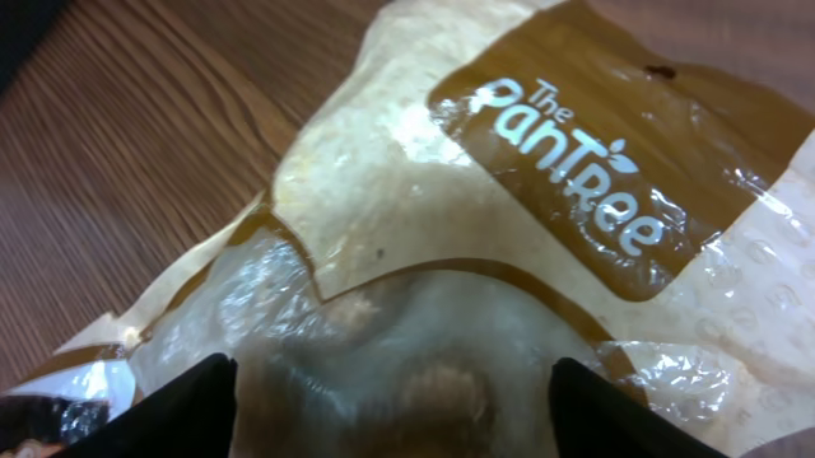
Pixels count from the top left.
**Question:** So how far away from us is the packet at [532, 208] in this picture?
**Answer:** Around 0.100 metres

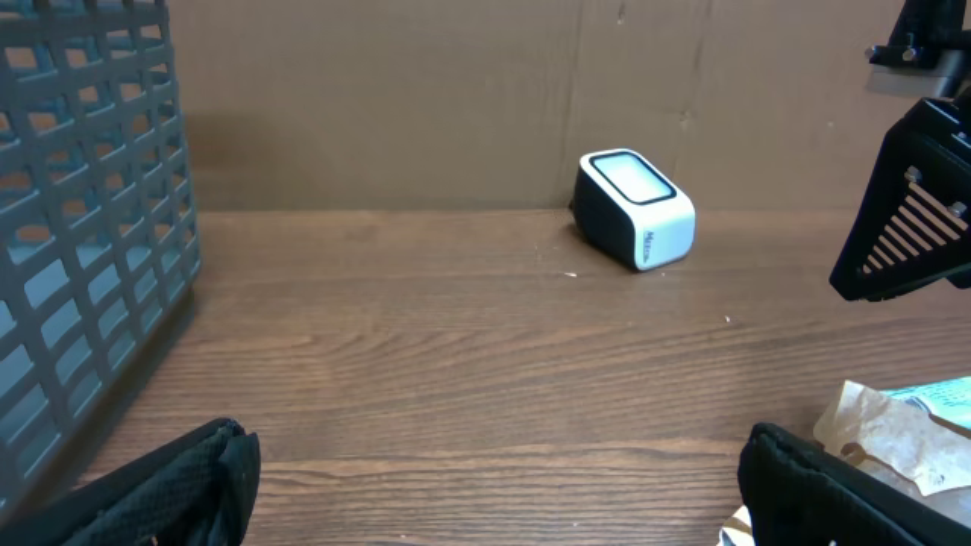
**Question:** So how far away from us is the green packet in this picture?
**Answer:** Around 0.313 metres

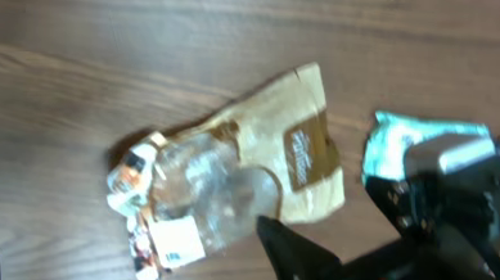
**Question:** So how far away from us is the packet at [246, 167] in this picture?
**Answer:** Around 0.373 metres

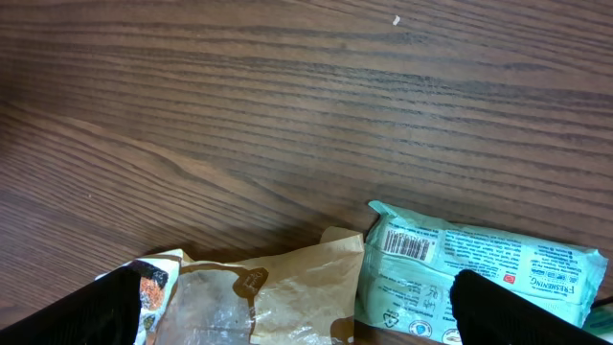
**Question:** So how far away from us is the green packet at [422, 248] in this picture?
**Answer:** Around 0.179 metres

